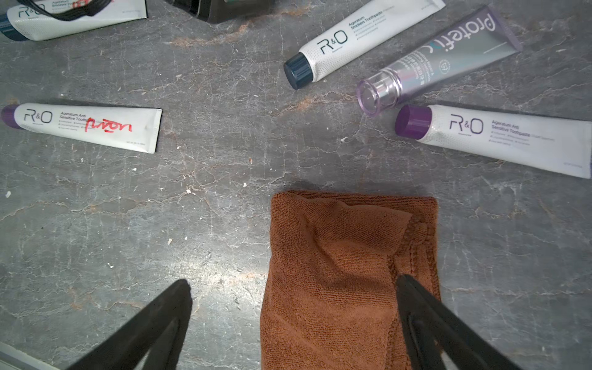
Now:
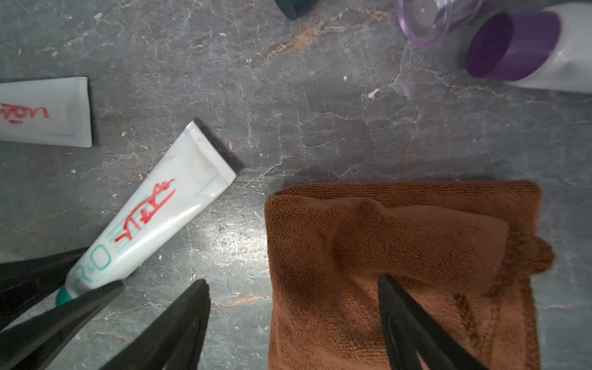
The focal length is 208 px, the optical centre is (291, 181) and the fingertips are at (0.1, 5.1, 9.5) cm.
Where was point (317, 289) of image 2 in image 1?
[301, 249]
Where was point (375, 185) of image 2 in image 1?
[342, 194]
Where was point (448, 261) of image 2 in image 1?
[377, 231]
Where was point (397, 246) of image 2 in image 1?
[350, 224]
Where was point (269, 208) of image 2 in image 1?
[275, 198]
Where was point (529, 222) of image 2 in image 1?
[431, 220]
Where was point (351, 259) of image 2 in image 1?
[324, 234]
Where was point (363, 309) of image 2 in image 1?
[330, 269]
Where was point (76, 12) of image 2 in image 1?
[165, 72]
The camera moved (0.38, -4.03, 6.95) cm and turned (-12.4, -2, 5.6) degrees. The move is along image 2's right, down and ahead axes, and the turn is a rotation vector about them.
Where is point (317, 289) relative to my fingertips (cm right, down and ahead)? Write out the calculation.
Match in image 1: (301, 249)
Lens distortion: small
Without the rotation = (301, 249) rotated by (12.4, 2, -5.6) degrees = (312, 200)
Shift in y = 200 - 289 = -89 px
Pixels from centre = 200 - 181 = 19 px
Depth = (focal length * move down - pixels from centre * move ahead) / shift = (208 * (-4.03) - 19 * 6.95) / (-89) = (-838.24 - 132.05) / (-89) = -970.29 / (-89) = 10.9 cm
Right of the camera ~ 1.4 cm
Down from the camera ~ 5.3 cm
Offset = (right, down, depth) - fingertips = (1.4, 5.3, 10.9) - (0.1, 5.1, 9.5) = (1.3, 0.2, 1.4) cm
Would closing now pinch that exact spot? maybe
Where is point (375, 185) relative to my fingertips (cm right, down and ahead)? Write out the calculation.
Match in image 1: (342, 194)
Lens distortion: small
Without the rotation = (342, 194) rotated by (12.4, 2, -5.6) degrees = (349, 143)
Shift in y = 143 - 185 = -42 px
Pixels from centre = 143 - 181 = -38 px
Depth = (focal length * move down - pixels from centre * move ahead) / shift = (208 * (-4.03) - (-38) * 6.95) / (-42) = (-838.24 - (-264.1)) / (-42) = -574.14 / (-42) = 13.7 cm
Right of the camera = (x - centre x) * depth / focal length = (375 - 291) * 13.7 / 208 = 5.5 cm
Down from the camera = (y - centre y) * depth / focal length = (185 - 181) * 13.7 / 208 = 0.3 cm
Offset = (right, down, depth) - fingertips = (5.5, 0.3, 13.7) - (0.1, 5.1, 9.5) = (5.4, -4.8, 4.2) cm
Would closing now pinch that exact spot? no
